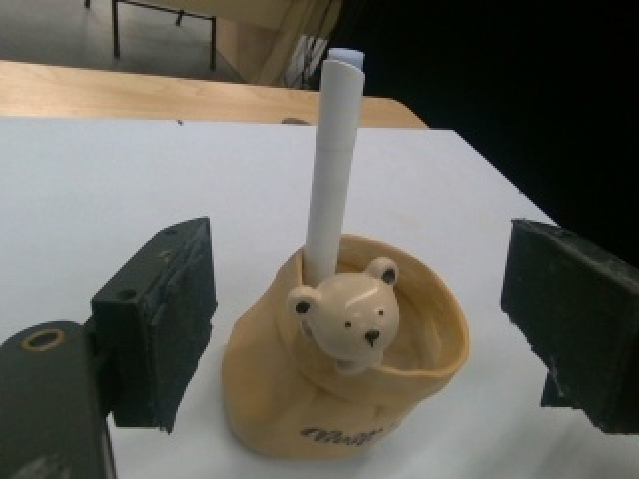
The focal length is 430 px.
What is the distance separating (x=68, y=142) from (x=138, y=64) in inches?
64.86

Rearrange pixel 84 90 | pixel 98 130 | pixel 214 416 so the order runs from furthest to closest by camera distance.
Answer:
pixel 84 90, pixel 98 130, pixel 214 416

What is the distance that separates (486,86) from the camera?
1.17 meters

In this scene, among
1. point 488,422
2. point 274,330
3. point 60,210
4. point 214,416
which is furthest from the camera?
point 488,422

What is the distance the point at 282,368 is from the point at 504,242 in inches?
13.38

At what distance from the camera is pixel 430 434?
22.7 centimetres

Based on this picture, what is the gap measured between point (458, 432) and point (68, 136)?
11.41 inches

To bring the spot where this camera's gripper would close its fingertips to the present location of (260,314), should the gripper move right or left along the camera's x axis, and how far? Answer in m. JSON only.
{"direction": "left", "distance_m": 0.033}

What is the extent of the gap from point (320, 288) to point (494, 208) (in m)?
0.40

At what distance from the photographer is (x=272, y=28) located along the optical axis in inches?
66.44

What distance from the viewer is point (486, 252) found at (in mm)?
396

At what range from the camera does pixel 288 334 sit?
14.9cm

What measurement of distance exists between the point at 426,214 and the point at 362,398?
277 mm

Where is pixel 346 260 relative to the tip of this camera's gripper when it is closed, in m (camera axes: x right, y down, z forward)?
(0.003, 0.003, 0.079)

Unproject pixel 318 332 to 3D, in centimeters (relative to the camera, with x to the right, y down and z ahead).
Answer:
(0.0, 2.7, 12.7)

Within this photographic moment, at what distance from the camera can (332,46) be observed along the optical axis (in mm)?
1535

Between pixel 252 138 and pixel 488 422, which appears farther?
pixel 252 138

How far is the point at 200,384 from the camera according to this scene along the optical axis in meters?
0.19

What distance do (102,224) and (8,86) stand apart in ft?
0.54

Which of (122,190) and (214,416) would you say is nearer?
(214,416)

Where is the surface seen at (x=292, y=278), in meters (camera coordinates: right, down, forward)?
(-0.010, 0.014, 0.154)

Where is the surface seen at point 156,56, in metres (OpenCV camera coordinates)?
(-0.680, -0.764, 1.788)

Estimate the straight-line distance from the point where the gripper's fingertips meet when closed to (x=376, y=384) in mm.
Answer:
52

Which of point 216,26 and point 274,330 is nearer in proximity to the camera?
point 274,330

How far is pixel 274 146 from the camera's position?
1.204ft

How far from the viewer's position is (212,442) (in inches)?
6.94

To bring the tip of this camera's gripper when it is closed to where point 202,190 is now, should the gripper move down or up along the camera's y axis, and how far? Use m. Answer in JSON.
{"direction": "up", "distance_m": 0.039}
